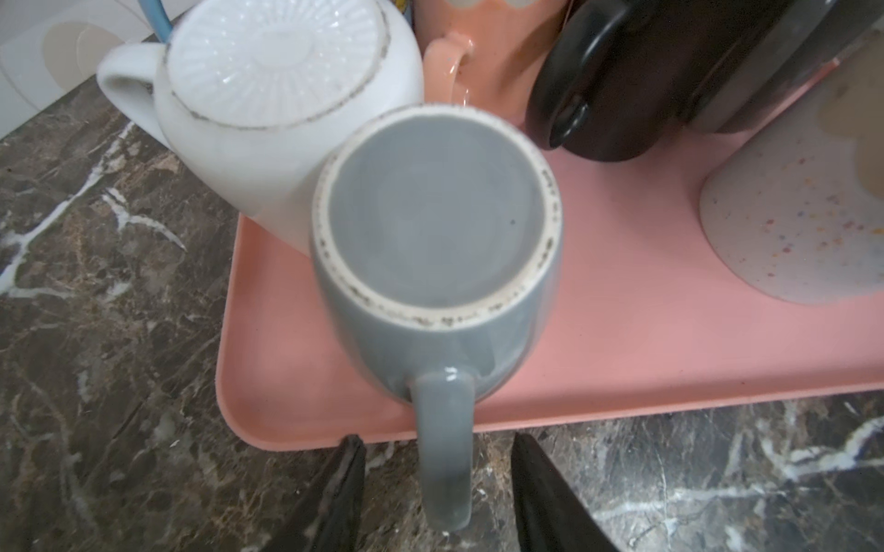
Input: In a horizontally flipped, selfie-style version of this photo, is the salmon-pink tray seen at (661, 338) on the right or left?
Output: left
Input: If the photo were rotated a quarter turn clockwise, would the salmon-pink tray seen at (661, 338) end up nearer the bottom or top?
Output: bottom
